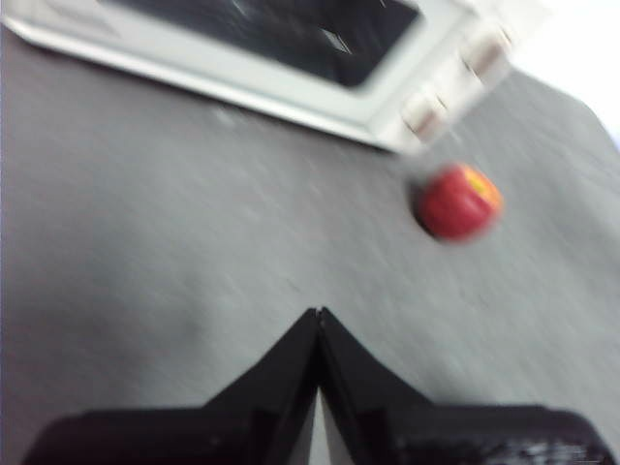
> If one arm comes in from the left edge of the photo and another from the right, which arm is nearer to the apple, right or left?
right
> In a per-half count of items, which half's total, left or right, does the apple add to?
right
